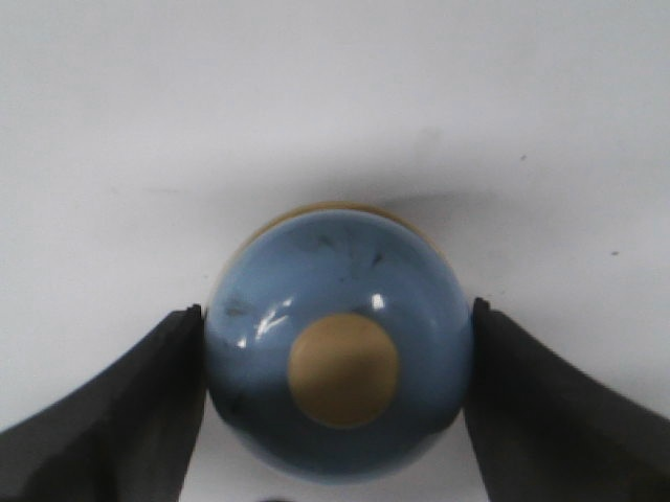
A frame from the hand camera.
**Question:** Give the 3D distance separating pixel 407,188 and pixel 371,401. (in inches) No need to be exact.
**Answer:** 3 inches

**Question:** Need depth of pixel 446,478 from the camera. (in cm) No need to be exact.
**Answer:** 15 centimeters

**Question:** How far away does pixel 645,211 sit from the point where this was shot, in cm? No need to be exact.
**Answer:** 15 centimeters

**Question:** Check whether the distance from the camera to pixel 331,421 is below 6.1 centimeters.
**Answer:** no

